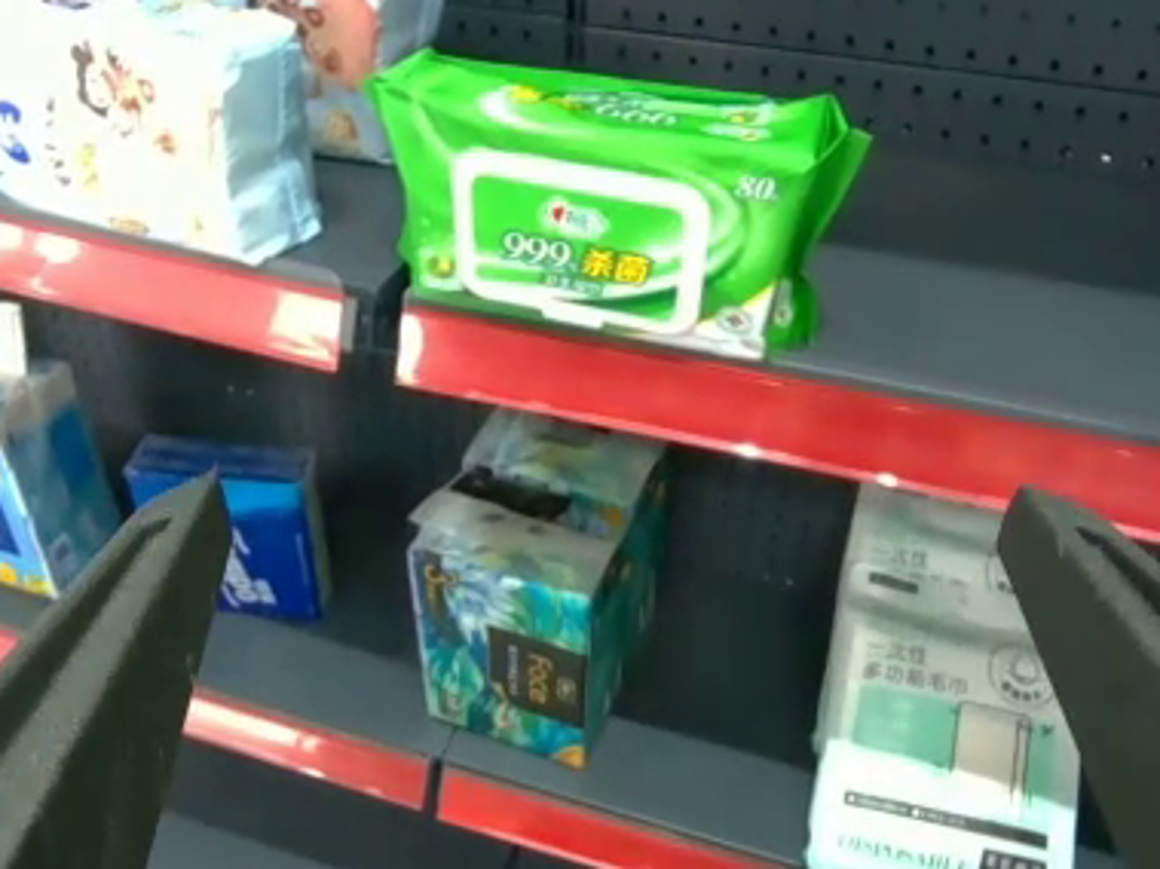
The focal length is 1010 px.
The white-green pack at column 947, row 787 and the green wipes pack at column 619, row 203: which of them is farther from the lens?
The white-green pack.
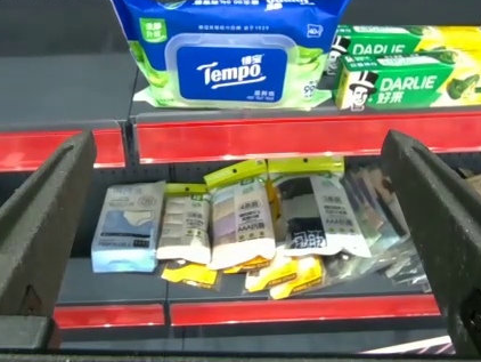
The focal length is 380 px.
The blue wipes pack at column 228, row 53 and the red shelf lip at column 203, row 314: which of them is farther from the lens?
The red shelf lip.
